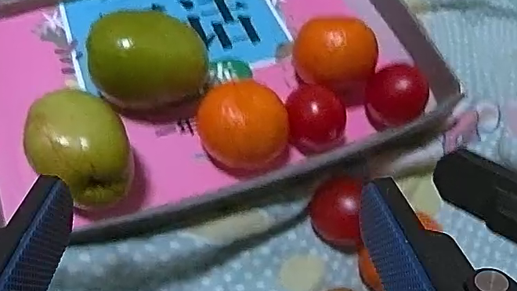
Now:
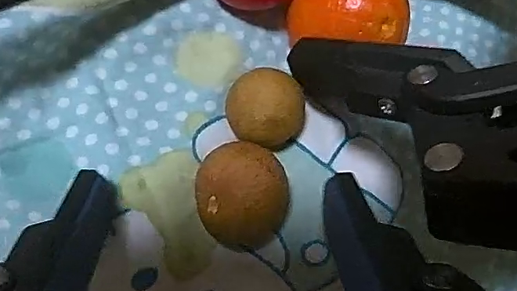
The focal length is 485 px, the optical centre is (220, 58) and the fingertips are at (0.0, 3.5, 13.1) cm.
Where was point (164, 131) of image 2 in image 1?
out of view
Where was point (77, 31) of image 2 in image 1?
[218, 250]
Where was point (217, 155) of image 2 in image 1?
out of view
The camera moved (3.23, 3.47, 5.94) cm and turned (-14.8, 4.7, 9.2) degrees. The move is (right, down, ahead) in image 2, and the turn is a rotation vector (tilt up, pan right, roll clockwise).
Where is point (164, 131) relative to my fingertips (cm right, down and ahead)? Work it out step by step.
Same point in image 1: out of view, so can't triangulate
Depth by eye ≈ 13.5 cm
Right of the camera = (x - centre x) · depth / focal length = (164 - 220) · 13.5 / 485 = -1.6 cm
Down from the camera = (y - centre y) · depth / focal length = (131 - 58) · 13.5 / 485 = 2.0 cm
From the fingertips = (right, down, depth) - fingertips = (-1.6, 2.0, 13.5) - (0.0, 3.5, 13.1) = (-1.6, -1.5, 0.4) cm
Between the fingers? maybe
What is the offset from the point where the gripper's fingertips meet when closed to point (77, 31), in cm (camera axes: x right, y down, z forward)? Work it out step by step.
Same point in image 1: (218, 250)
Lens distortion: noticeable, but triangulation still works here
Without the rotation = (218, 250) rotated by (14.8, -4.7, -9.2) degrees = (199, 118)
Shift in x = 199 - 77 = 122 px
Pixels from centre = 199 - 220 = -21 px
Depth = (focal length · move right - pixels from centre · move ahead) / shift = (485 · 3.23 - (-21) · 5.94) / 122 = (1566.55 - (-124.74)) / 122 = 1691.29 / 122 = 13.9 cm
Right of the camera = (x - centre x) · depth / focal length = (77 - 220) · 13.9 / 485 = -4.1 cm
Down from the camera = (y - centre y) · depth / focal length = (31 - 58) · 13.9 / 485 = -0.8 cm
From the fingertips = (right, down, depth) - fingertips = (-4.1, -0.8, 13.9) - (0.0, 3.5, 13.1) = (-4.1, -4.3, 0.8) cm
Between the fingers? no
